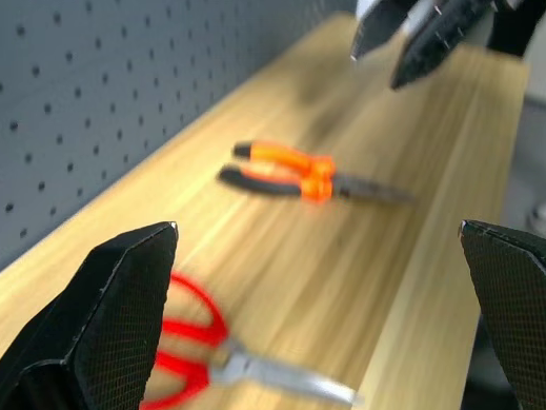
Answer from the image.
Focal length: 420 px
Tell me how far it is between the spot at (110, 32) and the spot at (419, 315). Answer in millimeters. 283mm
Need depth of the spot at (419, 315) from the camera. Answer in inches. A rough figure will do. 10in
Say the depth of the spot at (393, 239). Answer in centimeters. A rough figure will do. 31cm
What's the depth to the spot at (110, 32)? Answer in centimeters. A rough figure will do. 29cm
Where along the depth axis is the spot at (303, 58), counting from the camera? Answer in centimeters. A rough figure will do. 50cm
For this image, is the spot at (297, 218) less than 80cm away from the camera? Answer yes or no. Yes
